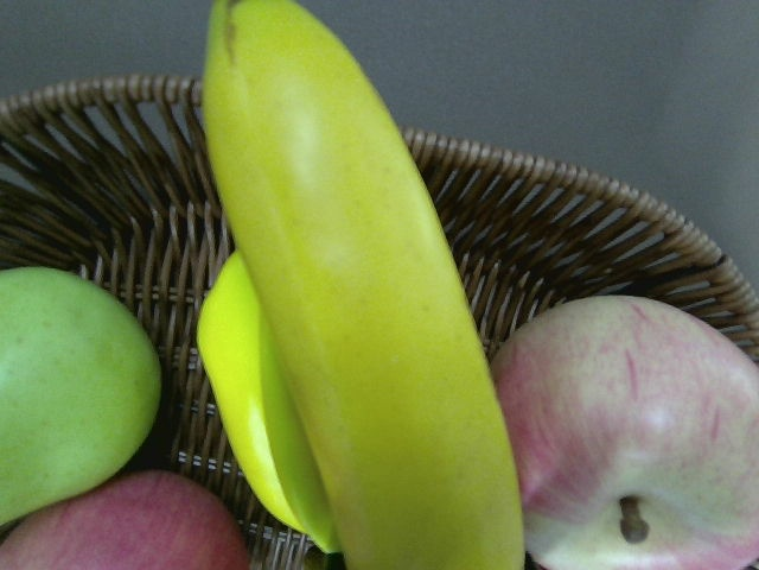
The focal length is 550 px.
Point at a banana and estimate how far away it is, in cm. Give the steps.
Pixel: (340, 242)
Opposite edges: (266, 319), (451, 255)
Size in pixels = sqrt((451 - 266)**2 + (319 - 255)**2) = 196 px
Physical size ~ 3.3 cm
Distance = focal length * physical size / size in pixels = 550 * 3.3 / 196 = 9.3 cm
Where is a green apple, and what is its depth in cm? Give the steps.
Pixel: (80, 368)
Opposite edges: (80, 278), (80, 492)
Size in pixels = 492 - 278 = 214 px
Physical size ~ 6.0 cm
Distance = focal length * physical size / size in pixels = 550 * 6.0 / 214 = 15.4 cm
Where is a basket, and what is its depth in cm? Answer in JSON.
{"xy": [109, 201], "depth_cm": 17.6}
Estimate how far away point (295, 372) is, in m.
0.09
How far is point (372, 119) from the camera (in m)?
0.09
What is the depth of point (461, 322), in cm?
9.2
